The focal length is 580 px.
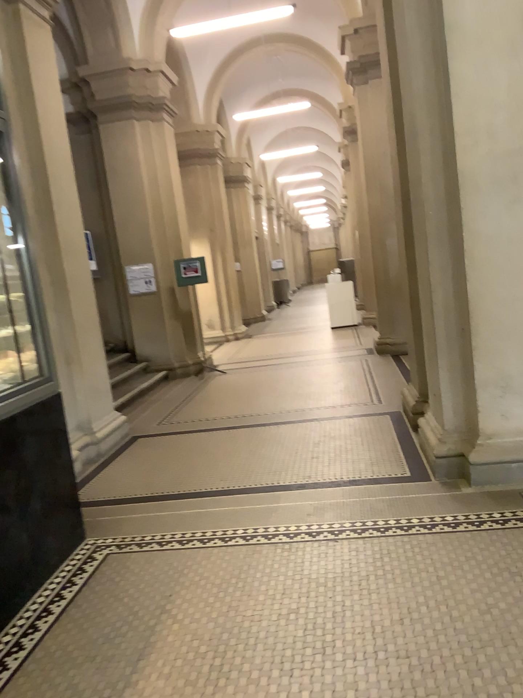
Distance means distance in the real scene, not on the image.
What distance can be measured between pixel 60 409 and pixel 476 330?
255cm

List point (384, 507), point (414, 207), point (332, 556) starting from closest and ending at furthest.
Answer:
point (332, 556)
point (384, 507)
point (414, 207)

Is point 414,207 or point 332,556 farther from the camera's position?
point 414,207

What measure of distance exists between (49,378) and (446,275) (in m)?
2.50

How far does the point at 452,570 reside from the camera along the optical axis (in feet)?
8.73

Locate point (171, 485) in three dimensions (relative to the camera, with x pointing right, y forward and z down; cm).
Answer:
(-66, 423, 101)

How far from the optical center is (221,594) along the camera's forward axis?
271 cm

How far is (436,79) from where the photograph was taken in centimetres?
342

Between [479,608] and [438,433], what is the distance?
1570 millimetres

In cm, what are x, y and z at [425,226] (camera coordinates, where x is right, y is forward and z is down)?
(103, 366, -76)

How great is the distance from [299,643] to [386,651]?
34 cm

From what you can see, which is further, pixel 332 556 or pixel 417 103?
pixel 417 103

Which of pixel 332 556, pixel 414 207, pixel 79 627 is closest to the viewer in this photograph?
pixel 79 627

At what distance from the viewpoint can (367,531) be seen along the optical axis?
3.14m

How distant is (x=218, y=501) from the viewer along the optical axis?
3.83 meters

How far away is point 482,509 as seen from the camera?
3.20m

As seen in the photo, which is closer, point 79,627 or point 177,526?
point 79,627

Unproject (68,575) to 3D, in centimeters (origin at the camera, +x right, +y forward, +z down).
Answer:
(-103, 306, 121)

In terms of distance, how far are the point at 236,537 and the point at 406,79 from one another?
9.75 ft

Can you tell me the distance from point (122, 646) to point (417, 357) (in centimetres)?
272

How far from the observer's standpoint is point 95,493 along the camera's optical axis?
4.23 metres

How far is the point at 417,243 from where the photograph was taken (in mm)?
3785

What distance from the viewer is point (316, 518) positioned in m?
3.40
